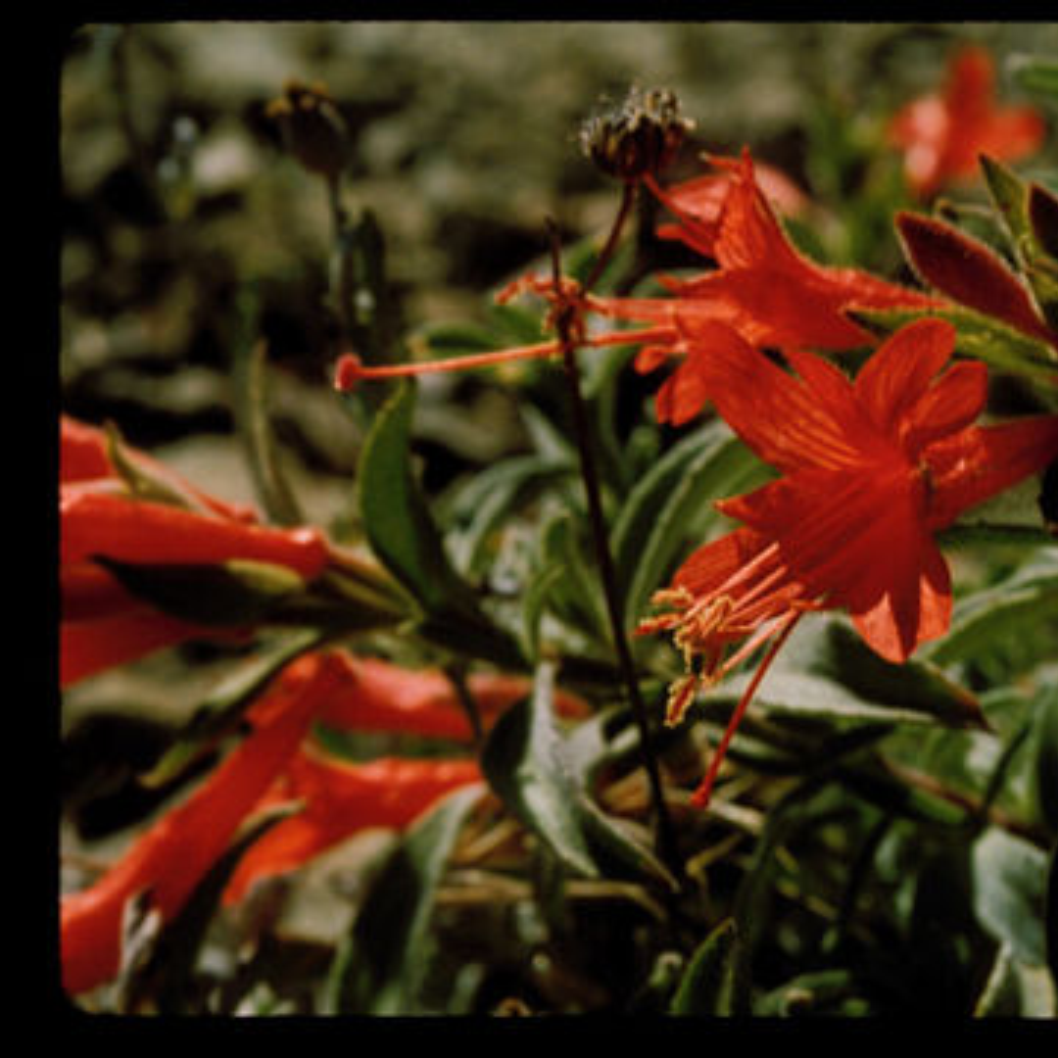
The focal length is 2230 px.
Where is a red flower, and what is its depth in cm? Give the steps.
Pixel: (727, 292)
Endpoints: (339, 374), (927, 298)
Apparent size = √((927 − 339)² + (374 − 298)²) = 593 px
Real size ≈ 4.7 cm
Depth = focal length × real size / apparent size = 2230 × 4.7 / 593 = 17.7 cm
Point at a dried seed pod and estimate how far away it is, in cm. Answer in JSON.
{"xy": [636, 133], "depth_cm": 17.8}
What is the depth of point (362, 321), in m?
0.21
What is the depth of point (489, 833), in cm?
24.7
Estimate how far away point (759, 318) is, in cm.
17.8
